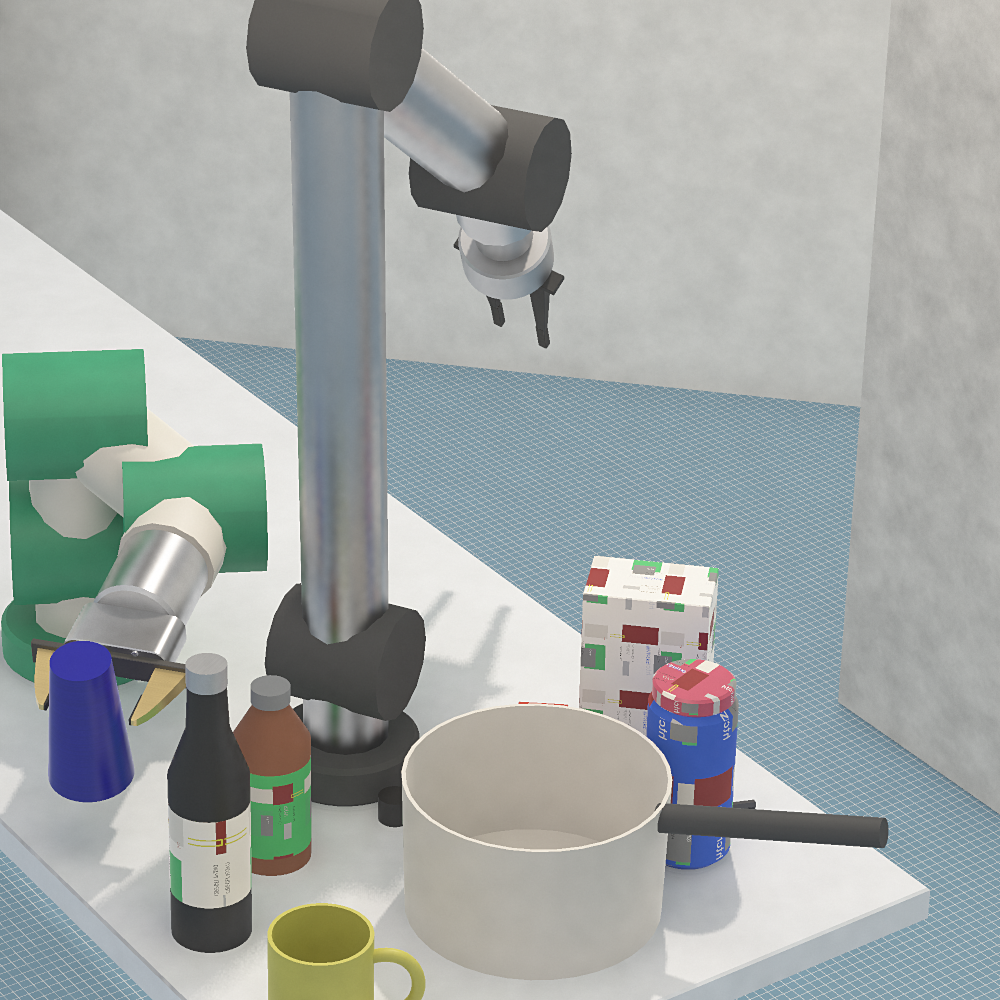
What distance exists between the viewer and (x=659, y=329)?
5.121 metres

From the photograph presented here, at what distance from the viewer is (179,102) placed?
509.1 centimetres

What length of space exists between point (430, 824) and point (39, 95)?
2618 millimetres

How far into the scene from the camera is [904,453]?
13.796 feet

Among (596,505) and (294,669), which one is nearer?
(294,669)

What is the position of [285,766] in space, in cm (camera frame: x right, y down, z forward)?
(-16.0, 19.9, 278.8)

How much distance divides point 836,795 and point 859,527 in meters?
0.311

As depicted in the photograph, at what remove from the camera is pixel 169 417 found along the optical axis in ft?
11.430

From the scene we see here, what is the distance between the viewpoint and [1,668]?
3.087m

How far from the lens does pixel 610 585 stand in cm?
289.2

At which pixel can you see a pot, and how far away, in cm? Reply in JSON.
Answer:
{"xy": [557, 804], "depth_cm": 287.5}

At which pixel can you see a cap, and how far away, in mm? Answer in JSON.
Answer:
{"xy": [390, 806], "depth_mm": 2884}

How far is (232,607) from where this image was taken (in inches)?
125.25

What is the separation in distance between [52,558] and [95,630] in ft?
0.616

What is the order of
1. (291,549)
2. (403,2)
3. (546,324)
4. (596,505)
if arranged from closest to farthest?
(403,2) < (546,324) < (291,549) < (596,505)

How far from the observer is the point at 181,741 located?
2685mm

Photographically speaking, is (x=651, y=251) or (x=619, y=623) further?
(x=651, y=251)

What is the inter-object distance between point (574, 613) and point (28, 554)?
167.9 cm

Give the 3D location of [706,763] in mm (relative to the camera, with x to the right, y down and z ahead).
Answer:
(155, 198, 2799)
